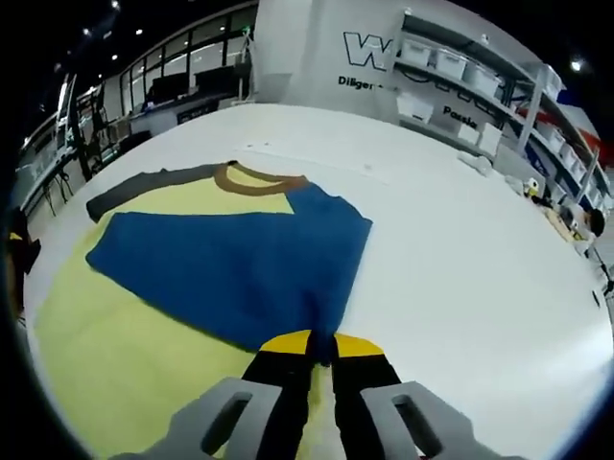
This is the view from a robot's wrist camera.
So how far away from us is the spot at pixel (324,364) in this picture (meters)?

Roughly 0.107 m from the viewpoint.

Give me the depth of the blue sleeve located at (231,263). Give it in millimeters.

153 mm, roughly.

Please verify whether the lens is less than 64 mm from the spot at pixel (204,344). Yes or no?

no

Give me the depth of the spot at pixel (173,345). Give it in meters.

Roughly 0.101 m from the viewpoint.

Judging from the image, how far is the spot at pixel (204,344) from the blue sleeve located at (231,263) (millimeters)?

Somewhere around 69 mm.

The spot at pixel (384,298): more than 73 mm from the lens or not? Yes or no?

yes

